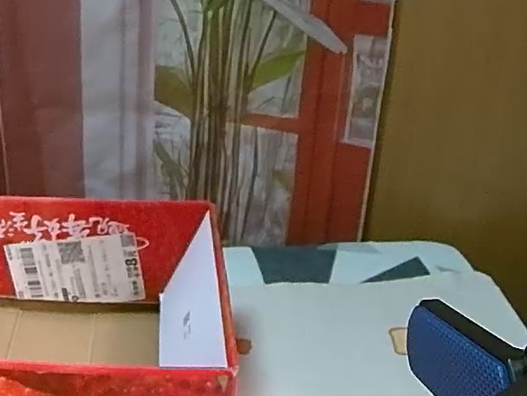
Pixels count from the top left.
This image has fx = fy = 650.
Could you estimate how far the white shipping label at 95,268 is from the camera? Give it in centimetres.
Around 62.0 cm.
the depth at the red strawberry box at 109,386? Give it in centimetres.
Around 39.8 cm.
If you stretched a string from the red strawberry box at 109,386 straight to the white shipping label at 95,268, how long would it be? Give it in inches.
Around 9.0 in.
